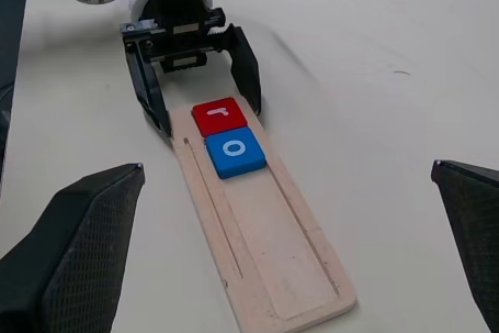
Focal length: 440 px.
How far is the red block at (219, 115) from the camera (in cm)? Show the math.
Physical size: about 3.2 cm
Endpoints: (196, 122), (241, 110)
Size in the image = sqrt((241 - 196)^2 + (122 - 110)^2) = 47 px
Depth = focal length * physical size / size in the image = 440 * 3.2 / 47 = 30.0 cm
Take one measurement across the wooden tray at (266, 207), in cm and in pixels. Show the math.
Physical size: about 6.1 cm
Endpoints: (205, 233), (301, 194)
Size in the image = sqrt((301 - 205)^2 + (233 - 194)^2) = 104 px
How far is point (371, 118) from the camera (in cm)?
32.4
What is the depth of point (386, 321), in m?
0.209
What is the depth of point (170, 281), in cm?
22.1
